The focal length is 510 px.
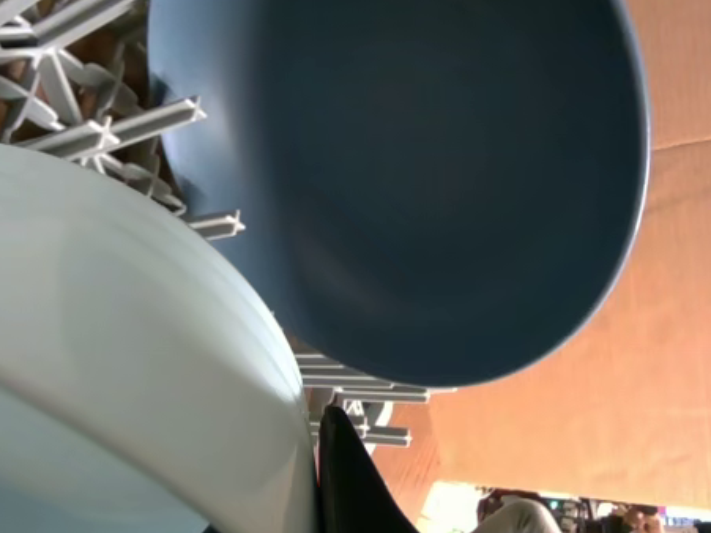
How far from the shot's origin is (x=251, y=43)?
0.215m

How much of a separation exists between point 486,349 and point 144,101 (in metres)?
0.216

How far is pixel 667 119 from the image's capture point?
0.511m

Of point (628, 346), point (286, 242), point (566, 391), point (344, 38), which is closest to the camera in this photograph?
point (344, 38)

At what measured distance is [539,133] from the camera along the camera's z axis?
0.548 ft

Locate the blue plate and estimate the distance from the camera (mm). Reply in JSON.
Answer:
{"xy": [424, 156], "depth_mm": 206}

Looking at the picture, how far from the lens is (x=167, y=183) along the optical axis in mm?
279

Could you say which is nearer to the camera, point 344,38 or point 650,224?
point 344,38

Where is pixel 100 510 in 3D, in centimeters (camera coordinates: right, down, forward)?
(-6.5, 6.2, 12.5)

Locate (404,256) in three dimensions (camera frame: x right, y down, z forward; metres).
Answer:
(0.021, -0.005, 0.229)

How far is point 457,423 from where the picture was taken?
71.8 centimetres

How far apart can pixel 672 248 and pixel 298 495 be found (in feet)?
1.908

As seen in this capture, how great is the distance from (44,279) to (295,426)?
4.0 cm

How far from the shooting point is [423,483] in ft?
2.191

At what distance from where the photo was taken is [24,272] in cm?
5.9

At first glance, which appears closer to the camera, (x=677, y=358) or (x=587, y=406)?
(x=677, y=358)

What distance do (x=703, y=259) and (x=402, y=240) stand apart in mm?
446

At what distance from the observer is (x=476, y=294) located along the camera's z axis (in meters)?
0.205
